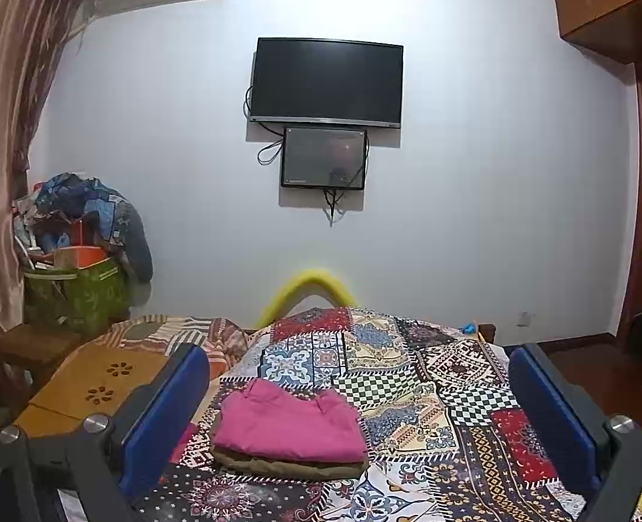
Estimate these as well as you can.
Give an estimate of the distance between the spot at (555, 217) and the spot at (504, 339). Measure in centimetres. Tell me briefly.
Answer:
The distance separating the spot at (555, 217) and the spot at (504, 339) is roughly 81 cm.
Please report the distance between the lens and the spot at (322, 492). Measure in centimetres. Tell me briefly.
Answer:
The distance from the camera to the spot at (322, 492) is 46 cm.
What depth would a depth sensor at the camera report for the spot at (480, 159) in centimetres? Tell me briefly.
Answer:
Seen from the camera, the spot at (480, 159) lies at a depth of 173 cm.
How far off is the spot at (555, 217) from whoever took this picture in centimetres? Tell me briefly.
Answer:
Relative to the camera, the spot at (555, 217) sits at a depth of 181 cm.
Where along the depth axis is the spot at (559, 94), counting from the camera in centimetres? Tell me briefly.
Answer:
The estimated depth of the spot at (559, 94) from the camera is 165 cm.
